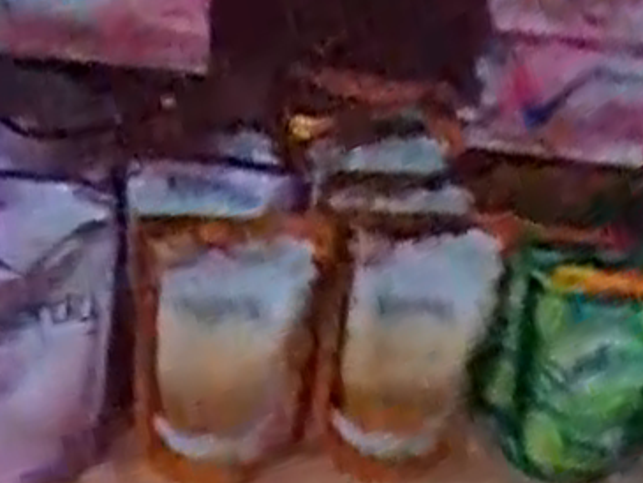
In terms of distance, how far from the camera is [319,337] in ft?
2.74

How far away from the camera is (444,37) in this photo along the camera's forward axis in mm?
917

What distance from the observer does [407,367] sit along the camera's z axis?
85.6cm

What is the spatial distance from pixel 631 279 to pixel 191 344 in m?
0.29

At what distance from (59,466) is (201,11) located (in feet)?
1.02

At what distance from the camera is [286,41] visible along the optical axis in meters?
0.87

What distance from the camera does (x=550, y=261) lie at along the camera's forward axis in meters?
0.90

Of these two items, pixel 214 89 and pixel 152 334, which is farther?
pixel 214 89

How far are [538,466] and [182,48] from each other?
1.226ft

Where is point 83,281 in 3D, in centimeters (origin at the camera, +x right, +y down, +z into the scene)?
(-13.9, 2.3, 77.6)

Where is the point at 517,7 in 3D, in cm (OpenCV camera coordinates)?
(10.5, -12.5, 74.2)

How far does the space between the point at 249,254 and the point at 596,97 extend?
0.713 feet

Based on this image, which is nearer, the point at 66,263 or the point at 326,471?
the point at 66,263

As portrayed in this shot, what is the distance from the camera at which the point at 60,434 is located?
0.82m

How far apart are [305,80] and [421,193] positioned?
0.12 meters

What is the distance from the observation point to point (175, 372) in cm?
82.7

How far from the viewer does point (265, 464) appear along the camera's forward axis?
86.7 centimetres

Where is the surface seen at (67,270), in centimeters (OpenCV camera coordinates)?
(-14.7, 1.7, 76.7)

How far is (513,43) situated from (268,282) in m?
0.20

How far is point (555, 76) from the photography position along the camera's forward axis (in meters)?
0.77
